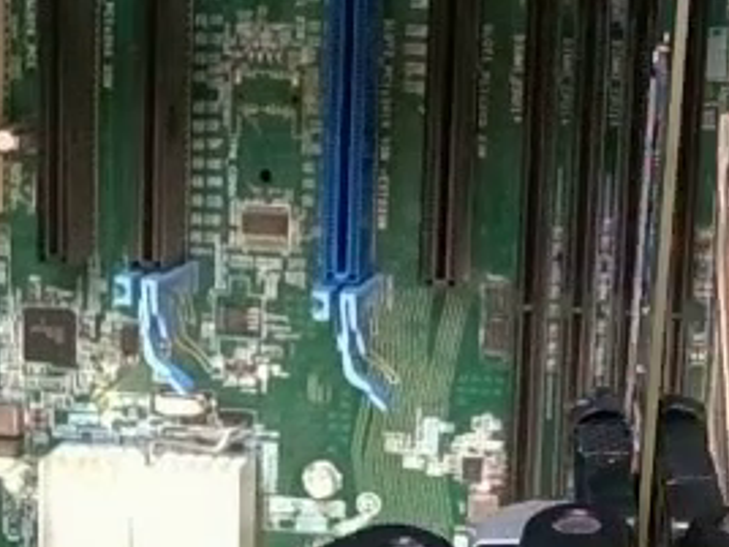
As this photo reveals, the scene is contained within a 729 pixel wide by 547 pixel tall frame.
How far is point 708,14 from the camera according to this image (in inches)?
7.97

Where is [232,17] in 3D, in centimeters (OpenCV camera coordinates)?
(-2.7, -5.4, 22.9)

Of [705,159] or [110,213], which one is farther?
[110,213]

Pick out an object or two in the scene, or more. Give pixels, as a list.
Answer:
- ram (662, 186)

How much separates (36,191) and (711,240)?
140mm

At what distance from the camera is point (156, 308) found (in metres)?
0.228

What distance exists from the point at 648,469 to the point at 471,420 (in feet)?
0.321

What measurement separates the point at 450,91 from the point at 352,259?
4.0 centimetres

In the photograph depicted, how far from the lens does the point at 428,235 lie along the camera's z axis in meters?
0.220

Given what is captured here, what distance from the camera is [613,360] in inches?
8.75

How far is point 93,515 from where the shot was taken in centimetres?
24.5

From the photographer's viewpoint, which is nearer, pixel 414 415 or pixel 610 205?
pixel 610 205

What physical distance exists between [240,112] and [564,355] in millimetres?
85

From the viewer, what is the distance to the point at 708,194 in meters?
0.212

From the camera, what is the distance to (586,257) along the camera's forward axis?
219 mm

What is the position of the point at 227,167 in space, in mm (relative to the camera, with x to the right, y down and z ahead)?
(-28, -23, 235)

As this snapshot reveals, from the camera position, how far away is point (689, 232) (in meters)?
0.212
